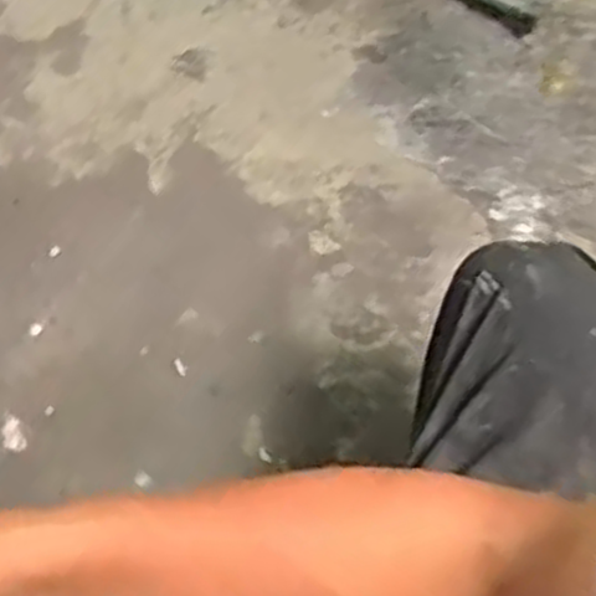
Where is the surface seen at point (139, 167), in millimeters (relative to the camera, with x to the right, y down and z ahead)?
(-175, -144, 1037)

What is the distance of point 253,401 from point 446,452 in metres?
0.36

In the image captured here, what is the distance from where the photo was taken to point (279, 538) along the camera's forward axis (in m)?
0.43

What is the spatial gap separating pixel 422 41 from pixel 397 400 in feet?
1.32

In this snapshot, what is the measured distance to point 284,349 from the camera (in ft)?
3.14

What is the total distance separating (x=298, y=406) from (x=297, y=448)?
0.04m

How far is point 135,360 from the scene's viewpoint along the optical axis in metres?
0.98

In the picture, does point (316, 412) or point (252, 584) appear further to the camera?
point (316, 412)

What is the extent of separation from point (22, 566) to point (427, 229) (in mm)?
695

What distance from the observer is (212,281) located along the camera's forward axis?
3.325ft

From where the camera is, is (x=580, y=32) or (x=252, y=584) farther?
(x=580, y=32)

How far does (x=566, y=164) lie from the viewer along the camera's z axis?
1.02 metres

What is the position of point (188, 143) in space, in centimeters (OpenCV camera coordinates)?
(-12.2, -17.1, 103.9)

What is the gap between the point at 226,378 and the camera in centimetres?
95.8

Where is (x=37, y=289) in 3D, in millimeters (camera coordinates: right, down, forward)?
(-274, -8, 993)

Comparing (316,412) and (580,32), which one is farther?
(580,32)

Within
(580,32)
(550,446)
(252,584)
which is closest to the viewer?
(252,584)

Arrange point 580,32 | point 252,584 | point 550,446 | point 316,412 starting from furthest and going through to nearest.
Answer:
point 580,32 > point 316,412 > point 550,446 > point 252,584

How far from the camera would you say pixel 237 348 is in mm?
980

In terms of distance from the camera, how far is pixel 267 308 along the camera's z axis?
99.9 cm

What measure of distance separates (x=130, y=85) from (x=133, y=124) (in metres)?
0.05

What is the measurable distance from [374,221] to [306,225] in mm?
75

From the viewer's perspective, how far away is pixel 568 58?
1.06 metres
